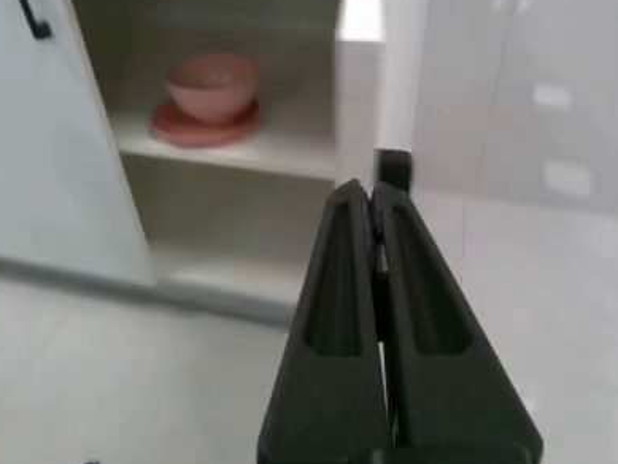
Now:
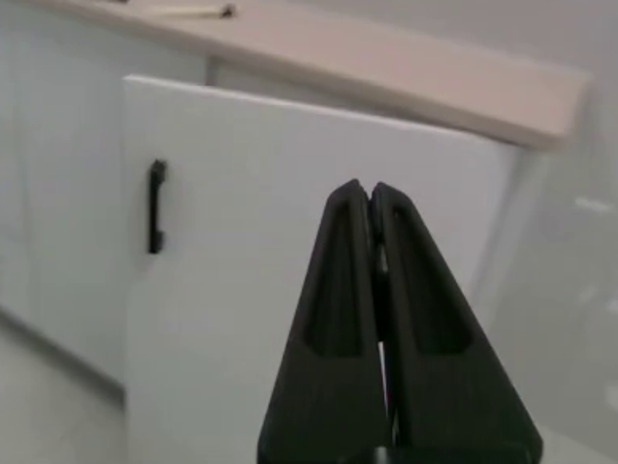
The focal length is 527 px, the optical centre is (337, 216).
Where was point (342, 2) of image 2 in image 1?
out of view
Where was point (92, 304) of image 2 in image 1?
[21, 203]
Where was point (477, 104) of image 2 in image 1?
out of view
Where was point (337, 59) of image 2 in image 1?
out of view
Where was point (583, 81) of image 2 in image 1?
out of view
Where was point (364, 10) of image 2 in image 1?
out of view
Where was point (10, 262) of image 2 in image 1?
out of view
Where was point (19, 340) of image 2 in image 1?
out of view
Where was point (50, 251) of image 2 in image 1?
out of view
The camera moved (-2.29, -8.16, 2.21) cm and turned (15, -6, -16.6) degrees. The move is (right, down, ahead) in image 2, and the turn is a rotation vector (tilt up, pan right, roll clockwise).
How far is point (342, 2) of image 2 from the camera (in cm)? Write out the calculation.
Match in image 1: out of view, so can't triangulate
Depth by eye ≈ 118.5 cm
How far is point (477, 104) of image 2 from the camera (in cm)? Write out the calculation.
Match in image 1: out of view, so can't triangulate
Depth by eye ≈ 57.2 cm
